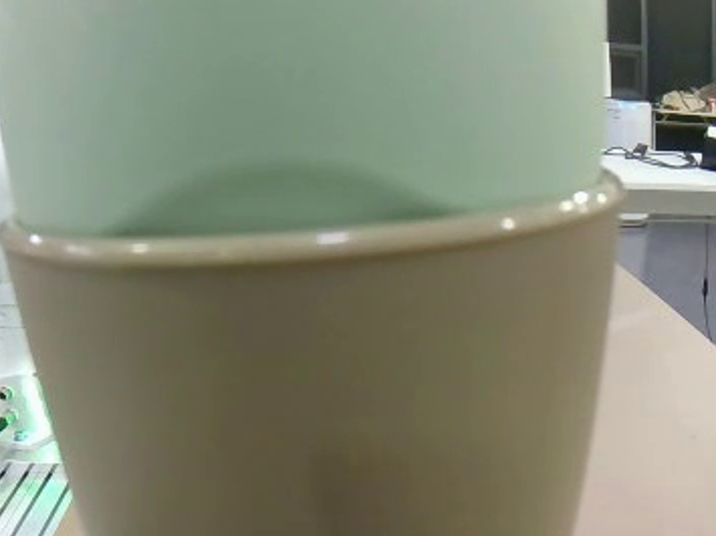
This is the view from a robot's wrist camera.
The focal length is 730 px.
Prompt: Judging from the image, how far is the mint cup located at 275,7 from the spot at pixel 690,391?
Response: 660 millimeters

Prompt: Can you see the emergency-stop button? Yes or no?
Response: No

